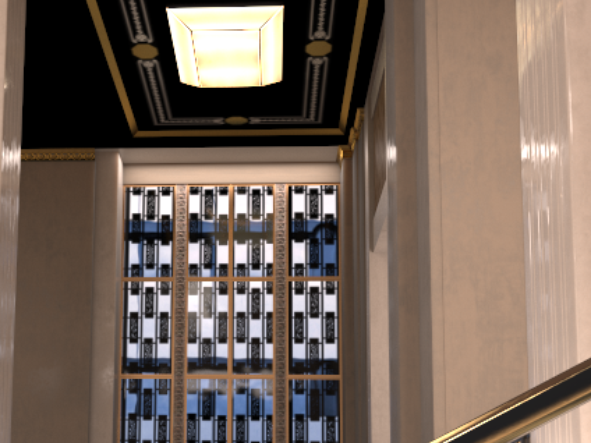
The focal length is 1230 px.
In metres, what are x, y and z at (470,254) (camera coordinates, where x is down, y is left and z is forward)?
(0.23, -1.18, 8.51)

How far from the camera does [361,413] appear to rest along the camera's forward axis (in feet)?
48.7

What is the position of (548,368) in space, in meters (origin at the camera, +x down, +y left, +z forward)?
(0.47, -0.80, 3.99)

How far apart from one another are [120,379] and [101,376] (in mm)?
606

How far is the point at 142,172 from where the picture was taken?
1700cm

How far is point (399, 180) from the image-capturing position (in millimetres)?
9378

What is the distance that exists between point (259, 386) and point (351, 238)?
2.31 m

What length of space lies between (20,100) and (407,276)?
3536 mm

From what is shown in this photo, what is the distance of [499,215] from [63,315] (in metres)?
8.58

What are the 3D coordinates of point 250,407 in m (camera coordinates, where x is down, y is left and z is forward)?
(2.48, 0.60, 16.24)

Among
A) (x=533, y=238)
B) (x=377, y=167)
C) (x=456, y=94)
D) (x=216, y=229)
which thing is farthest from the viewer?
(x=216, y=229)

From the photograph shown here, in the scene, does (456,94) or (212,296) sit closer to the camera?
(456,94)

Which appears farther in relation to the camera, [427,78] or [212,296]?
[212,296]

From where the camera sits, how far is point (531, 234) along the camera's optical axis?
14.0 feet

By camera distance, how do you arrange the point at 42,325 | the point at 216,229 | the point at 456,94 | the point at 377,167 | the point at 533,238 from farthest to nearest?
the point at 216,229 > the point at 42,325 > the point at 377,167 > the point at 456,94 > the point at 533,238

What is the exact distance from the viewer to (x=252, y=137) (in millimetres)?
16297

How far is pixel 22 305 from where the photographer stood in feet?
52.0

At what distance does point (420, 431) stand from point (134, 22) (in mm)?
5973

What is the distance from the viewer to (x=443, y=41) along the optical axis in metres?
8.90

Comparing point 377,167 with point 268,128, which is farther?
point 268,128

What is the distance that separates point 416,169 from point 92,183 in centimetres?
778

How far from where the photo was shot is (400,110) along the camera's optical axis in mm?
9518

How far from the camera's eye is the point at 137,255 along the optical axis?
16.7 m
